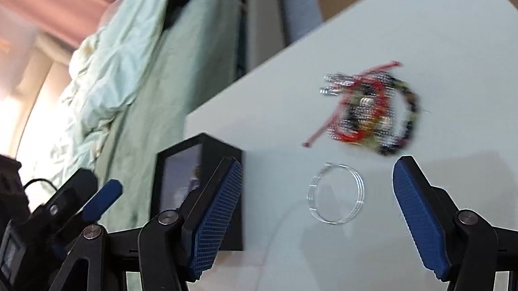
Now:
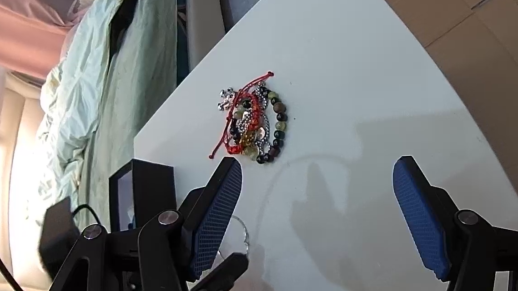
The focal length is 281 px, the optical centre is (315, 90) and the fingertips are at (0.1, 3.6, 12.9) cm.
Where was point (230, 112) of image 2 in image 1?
[345, 97]
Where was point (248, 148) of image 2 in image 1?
[370, 137]
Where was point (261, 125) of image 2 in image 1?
[386, 114]
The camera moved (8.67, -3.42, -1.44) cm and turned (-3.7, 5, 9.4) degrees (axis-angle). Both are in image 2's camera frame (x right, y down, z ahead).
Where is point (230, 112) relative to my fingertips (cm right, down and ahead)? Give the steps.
Same point in image 1: (345, 97)
Lens distortion: small
Corrected for the turn = (345, 97) rotated by (3.7, -5, -9.4) degrees = (320, 76)
Shift in x = 320 − 230 = 90 px
Pixels from centre = 320 − 315 = 5 px
Depth = (focal length × move right − pixels from centre × move ahead) / shift = (281 × 8.67 − 5 × (-1.44)) / 90 = (2436.27 − (-7.2)) / 90 = 2443.47 / 90 = 27.1 cm
Right of the camera ≈ -8.5 cm
Down from the camera ≈ 2.2 cm
From the fingertips = (right, down, depth) − fingertips = (-8.5, 2.2, 27.1) − (0.1, 3.6, 12.9) = (-8.6, -1.4, 14.2) cm
Between the fingers? no
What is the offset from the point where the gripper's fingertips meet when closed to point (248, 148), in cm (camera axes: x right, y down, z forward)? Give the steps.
Same point in image 1: (370, 137)
Lens distortion: small
Corrected for the turn = (370, 137) rotated by (3.7, -5, -9.4) degrees = (350, 111)
Shift in x = 350 − 248 = 102 px
Pixels from centre = 350 − 315 = 35 px
Depth = (focal length × move right − pixels from centre × move ahead) / shift = (281 × 8.67 − 35 × (-1.44)) / 102 = (2436.27 − (-50.4)) / 102 = 2486.67 / 102 = 24.4 cm
Right of the camera ≈ -6.0 cm
Down from the camera ≈ 5.2 cm
From the fingertips = (right, down, depth) − fingertips = (-6.0, 5.2, 24.4) − (0.1, 3.6, 12.9) = (-6.1, 1.6, 11.5) cm
Between the fingers? no
